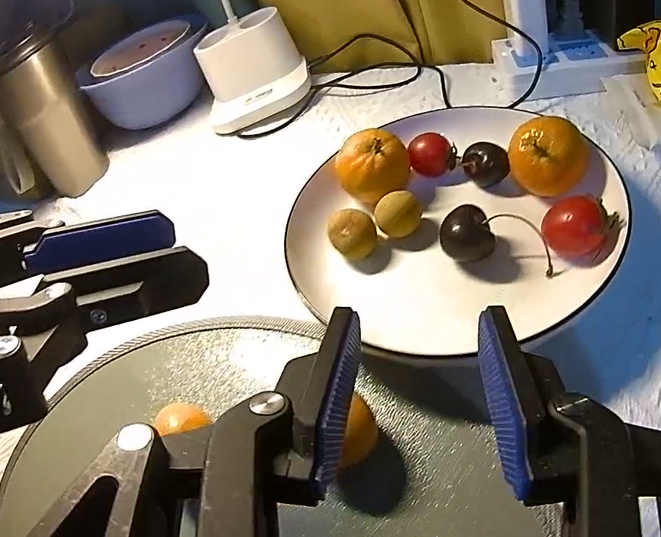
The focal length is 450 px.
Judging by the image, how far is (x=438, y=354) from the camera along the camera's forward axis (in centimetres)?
16.5

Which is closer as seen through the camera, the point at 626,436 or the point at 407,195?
the point at 626,436

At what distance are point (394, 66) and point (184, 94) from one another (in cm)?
22.0

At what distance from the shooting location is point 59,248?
14.8 centimetres

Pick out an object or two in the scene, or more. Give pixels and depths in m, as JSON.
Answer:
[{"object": "lilac bowl", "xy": [143, 80], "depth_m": 0.379}, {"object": "steel cup", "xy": [48, 116], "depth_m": 0.339}, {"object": "power strip", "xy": [571, 75], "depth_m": 0.280}, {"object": "dark round plate", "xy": [425, 528], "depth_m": 0.149}, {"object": "white plate", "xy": [572, 308], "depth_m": 0.158}, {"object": "lit desk lamp", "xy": [257, 80], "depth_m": 0.401}]

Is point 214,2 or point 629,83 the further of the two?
point 214,2

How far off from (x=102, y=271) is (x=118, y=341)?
0.169 meters

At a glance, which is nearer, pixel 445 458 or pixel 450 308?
pixel 445 458

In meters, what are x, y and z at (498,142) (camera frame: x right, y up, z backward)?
(0.102, 0.077, -0.256)

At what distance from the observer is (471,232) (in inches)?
7.99

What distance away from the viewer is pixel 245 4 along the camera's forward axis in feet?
1.281

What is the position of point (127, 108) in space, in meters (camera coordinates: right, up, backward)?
(-0.212, 0.151, -0.405)

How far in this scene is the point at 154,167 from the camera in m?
0.395

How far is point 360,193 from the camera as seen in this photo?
0.828ft

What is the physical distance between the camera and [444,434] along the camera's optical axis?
17.2cm

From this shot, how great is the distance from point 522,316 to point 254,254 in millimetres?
165

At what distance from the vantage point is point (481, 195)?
0.245 meters

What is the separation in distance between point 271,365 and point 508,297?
0.392 ft
